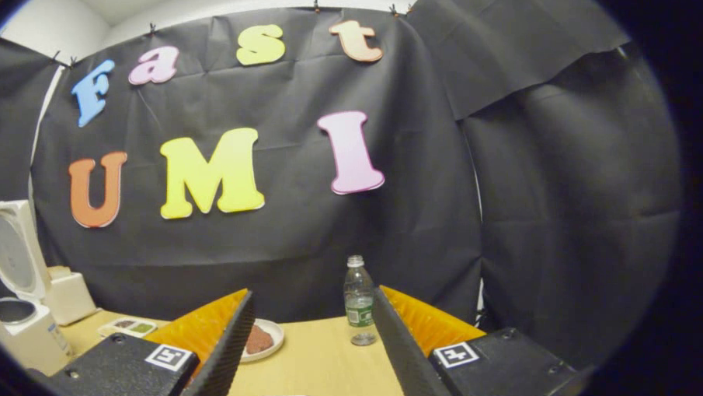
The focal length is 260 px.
<question>Who is nearer to the camera, the point at 144,295 or the point at 388,61?
A) the point at 144,295
B) the point at 388,61</question>
<answer>A</answer>
<question>Depth to the point at 134,72, please.
A) 387 mm
B) 594 mm</question>
<answer>B</answer>
<question>Please determine how far apart the point at 263,132 and the point at 485,303 are.
A) 1065 mm
B) 108 mm
C) 496 mm
D) 231 mm</question>
<answer>A</answer>
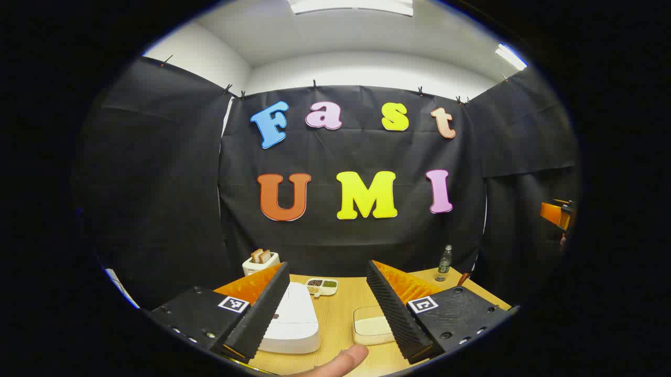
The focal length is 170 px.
<question>Who is nearer to the camera, the point at 435,185 or the green bottle at 444,261?
A) the green bottle at 444,261
B) the point at 435,185</question>
<answer>A</answer>
<question>Depth to the point at 416,160, please.
A) 1891 mm
B) 924 mm</question>
<answer>B</answer>
<question>Please determine how far apart the green bottle at 444,261 and the toaster at 259,262 are.
A) 846 mm
B) 1598 mm
C) 5702 mm
D) 3019 mm</question>
<answer>A</answer>
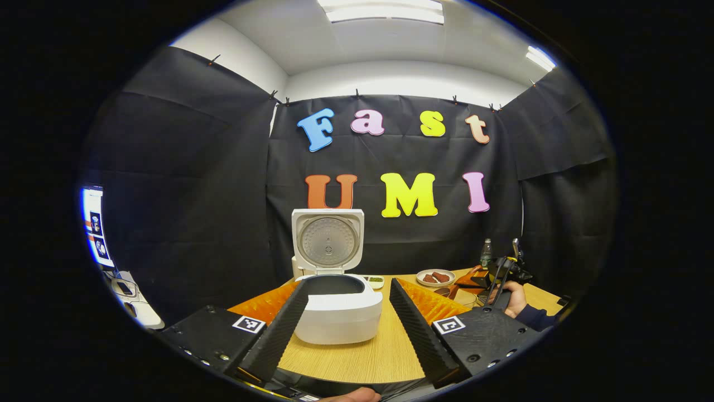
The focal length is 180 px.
<question>Who is nearer to the camera, the open rice cooker at 337,304 or the point at 392,209?
A) the open rice cooker at 337,304
B) the point at 392,209</question>
<answer>A</answer>
<question>Depth to the point at 419,171, please.
A) 3145 mm
B) 1820 mm
C) 1053 mm</question>
<answer>C</answer>
<question>Please determine how far apart the point at 449,285 and the open rice cooker at 337,304 are.
A) 610 mm
B) 163 mm
C) 315 mm
D) 84 mm</question>
<answer>A</answer>
